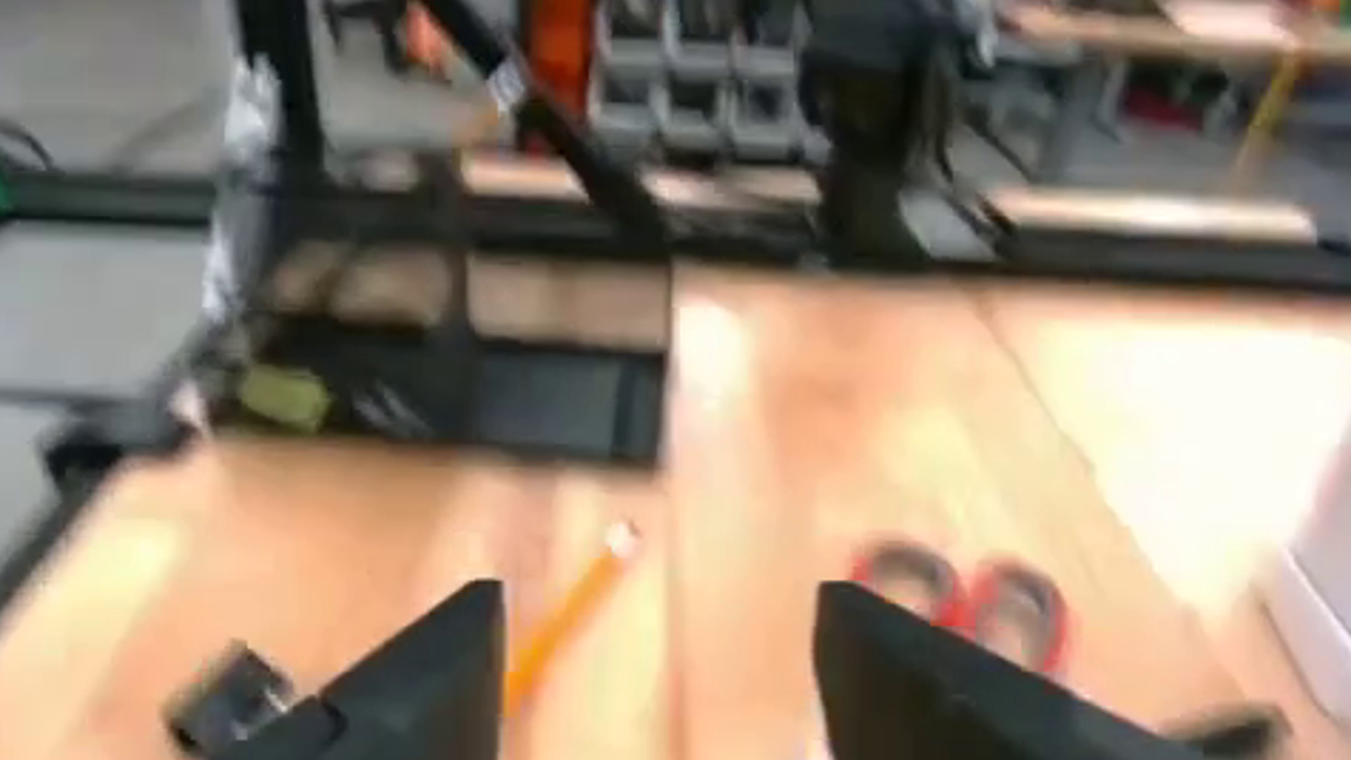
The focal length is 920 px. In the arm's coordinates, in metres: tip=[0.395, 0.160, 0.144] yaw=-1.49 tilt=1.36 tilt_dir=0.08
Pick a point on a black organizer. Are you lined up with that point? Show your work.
Black organizer: at (467, 342)
Going straight down, the gripper lands: below the picture
Gap right in the picture: about -0.063 m
Gap up in the picture: about 0.341 m
Picture right, in the arm's axes = (cos(yaw), sin(yaw)) = (cos(-1.49), sin(-1.49)) = (0.081, -0.997)
Picture up, in the arm's axes = (-sin(yaw), cos(yaw)) = (0.997, 0.081)
Move = gap right * picture right + gap up * picture up = -0.063 * (0.081, -0.997) + 0.341 * (0.997, 0.081) = (0.335, 0.090) m
Goal = tip + move = (0.395, 0.160) + (0.335, 0.090) = (0.730, 0.250) m
Distance to move = sqrt(0.335^2 + 0.090^2) = 0.347 m
Lined up (within 0.02 m)? 0.347 >= 0.02, so no
